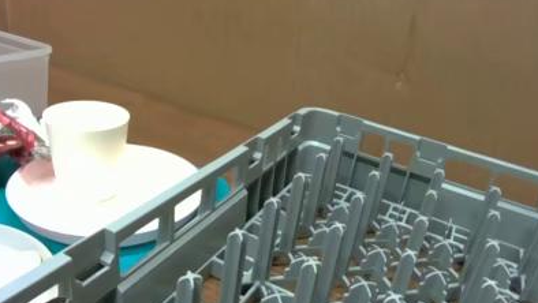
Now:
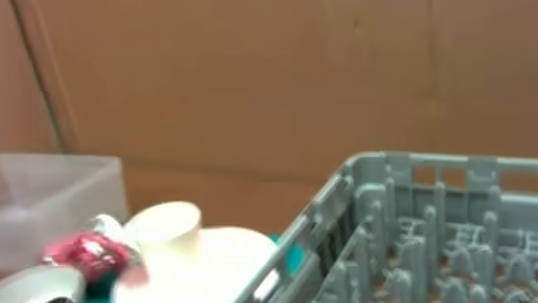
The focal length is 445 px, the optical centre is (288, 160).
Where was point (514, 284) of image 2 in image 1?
[433, 266]
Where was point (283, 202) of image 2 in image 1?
[219, 141]
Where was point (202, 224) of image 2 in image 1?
[128, 136]
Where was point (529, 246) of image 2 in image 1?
[453, 237]
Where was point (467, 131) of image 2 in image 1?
[422, 117]
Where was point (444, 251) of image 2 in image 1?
[373, 223]
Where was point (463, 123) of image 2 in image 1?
[420, 107]
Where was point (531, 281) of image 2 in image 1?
[449, 268]
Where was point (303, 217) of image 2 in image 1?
[245, 148]
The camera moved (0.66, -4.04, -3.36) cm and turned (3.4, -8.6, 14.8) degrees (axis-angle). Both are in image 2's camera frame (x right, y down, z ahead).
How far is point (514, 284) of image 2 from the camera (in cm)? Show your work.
In image 1: (433, 266)
Lens distortion: small
Without the rotation = (433, 266) rotated by (-3.4, 8.6, -14.8) degrees = (542, 249)
Disparity in y = 249 - 284 = -35 px
Pixels from centre = 249 - 160 = 89 px
Depth = (focal length × move down - pixels from centre × move ahead) / disparity = (445 × (-4.04) - 89 × (-3.36)) / (-35) = (-1797.8 - (-299.04)) / (-35) = -1498.76 / (-35) = 42.8 cm
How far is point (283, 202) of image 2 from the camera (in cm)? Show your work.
In image 1: (219, 141)
Lens distortion: small
Without the rotation = (219, 141) rotated by (-3.4, 8.6, -14.8) degrees = (286, 177)
Disparity in y = 177 - 202 = -25 px
Pixels from centre = 177 - 160 = 17 px
Depth = (focal length × move down - pixels from centre × move ahead) / disparity = (445 × (-4.04) - 17 × (-3.36)) / (-25) = (-1797.8 - (-57.12)) / (-25) = -1740.68 / (-25) = 69.6 cm
